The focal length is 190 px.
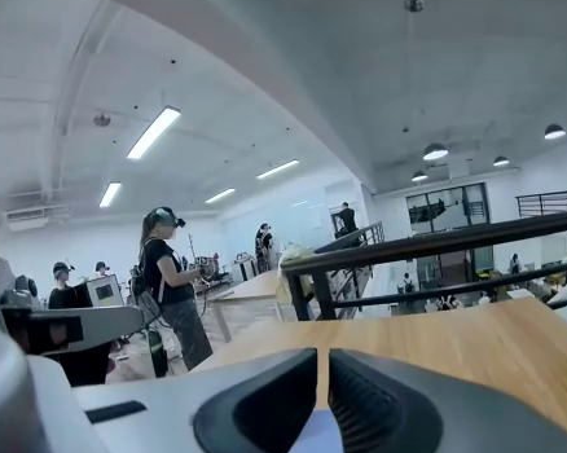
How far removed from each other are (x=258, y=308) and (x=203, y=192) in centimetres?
463.5

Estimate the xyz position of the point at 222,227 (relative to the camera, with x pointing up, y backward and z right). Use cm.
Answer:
(0.1, -659.1, -206.2)

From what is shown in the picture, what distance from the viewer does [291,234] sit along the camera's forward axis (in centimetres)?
544.1

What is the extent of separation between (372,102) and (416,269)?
5378 millimetres

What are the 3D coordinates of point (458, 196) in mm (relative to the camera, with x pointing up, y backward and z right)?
(1221, -4832, 5640)

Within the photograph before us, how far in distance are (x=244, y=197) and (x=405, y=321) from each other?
614.0cm

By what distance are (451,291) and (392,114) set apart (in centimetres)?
413.4

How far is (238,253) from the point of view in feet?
19.947

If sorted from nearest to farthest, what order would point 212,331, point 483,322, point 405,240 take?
point 483,322
point 405,240
point 212,331

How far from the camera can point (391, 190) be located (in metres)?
6.088

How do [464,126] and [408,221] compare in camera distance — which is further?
[408,221]

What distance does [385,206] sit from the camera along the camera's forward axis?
6121 millimetres

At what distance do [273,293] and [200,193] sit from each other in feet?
19.631

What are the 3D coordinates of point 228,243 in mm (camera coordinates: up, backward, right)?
(-542, -6360, -1794)

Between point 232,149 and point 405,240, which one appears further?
point 232,149

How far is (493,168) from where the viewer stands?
3.890 metres

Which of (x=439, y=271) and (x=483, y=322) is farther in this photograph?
(x=439, y=271)

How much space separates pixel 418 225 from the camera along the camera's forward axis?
216.82 inches

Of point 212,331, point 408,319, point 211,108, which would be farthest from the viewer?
point 211,108

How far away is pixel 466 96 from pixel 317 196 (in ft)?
13.641

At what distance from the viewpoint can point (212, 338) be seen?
2.612 m

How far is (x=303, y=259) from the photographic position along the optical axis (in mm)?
862

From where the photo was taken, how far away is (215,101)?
10.220 ft
